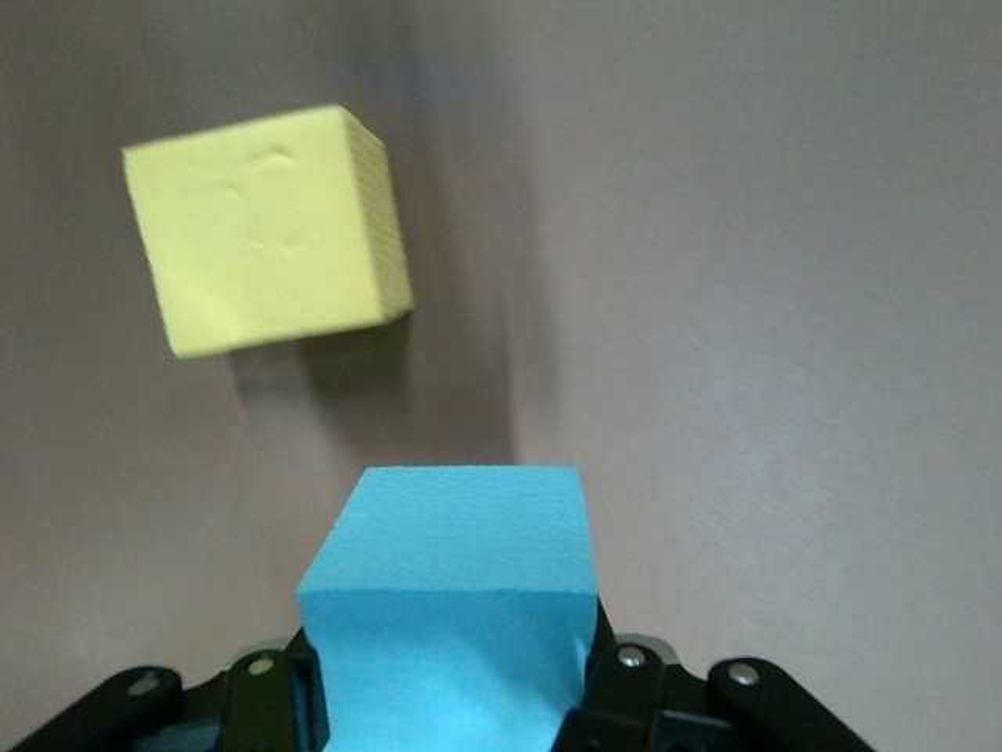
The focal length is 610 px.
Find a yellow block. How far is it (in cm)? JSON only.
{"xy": [268, 231], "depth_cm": 16.2}
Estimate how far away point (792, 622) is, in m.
0.237
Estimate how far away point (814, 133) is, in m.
0.199
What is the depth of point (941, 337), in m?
0.209
